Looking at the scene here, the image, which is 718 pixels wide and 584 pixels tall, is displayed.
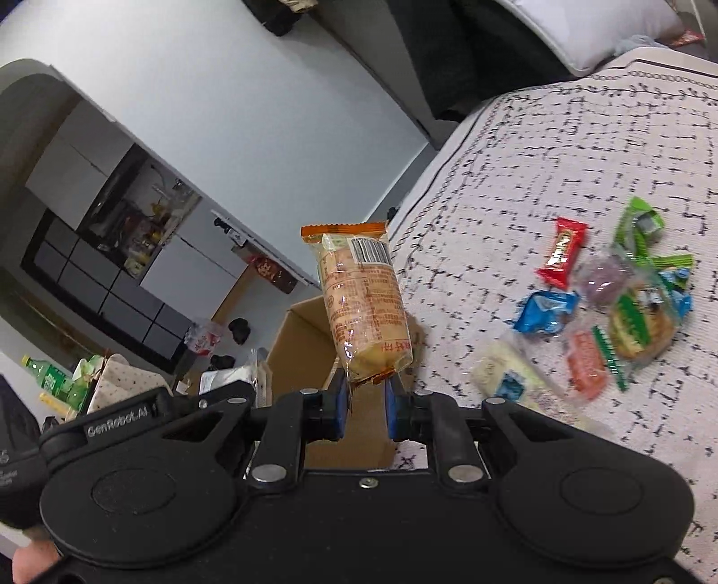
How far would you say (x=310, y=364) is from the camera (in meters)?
0.419

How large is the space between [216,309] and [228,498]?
2664mm

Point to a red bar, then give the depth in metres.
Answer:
[560, 254], 0.264 metres

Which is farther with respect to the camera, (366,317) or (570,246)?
(570,246)

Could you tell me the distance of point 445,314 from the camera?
1.150 feet

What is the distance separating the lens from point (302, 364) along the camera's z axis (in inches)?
16.25

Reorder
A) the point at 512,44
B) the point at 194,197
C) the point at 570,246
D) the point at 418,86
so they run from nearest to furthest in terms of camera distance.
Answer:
the point at 570,246 → the point at 512,44 → the point at 418,86 → the point at 194,197

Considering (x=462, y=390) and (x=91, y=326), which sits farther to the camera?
(x=91, y=326)

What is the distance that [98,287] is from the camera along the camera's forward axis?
228.7cm

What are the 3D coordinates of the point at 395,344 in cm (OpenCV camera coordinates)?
(1.1, 2.0, 13.6)

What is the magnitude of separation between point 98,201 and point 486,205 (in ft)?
9.206

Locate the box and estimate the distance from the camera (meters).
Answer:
(305, 351), 0.419 meters

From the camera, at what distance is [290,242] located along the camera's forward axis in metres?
1.387

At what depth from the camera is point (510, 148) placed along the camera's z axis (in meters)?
0.409

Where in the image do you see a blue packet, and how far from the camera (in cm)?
(545, 311), 24.4 cm

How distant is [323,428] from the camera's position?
0.091m

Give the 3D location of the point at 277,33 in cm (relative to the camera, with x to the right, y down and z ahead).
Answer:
(-38.6, -111.6, 106.3)

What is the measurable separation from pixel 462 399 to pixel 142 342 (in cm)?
320.6

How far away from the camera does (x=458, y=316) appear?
335 mm

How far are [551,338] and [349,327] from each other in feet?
0.647

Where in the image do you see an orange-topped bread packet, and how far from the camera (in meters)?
[363, 306], 0.140 meters
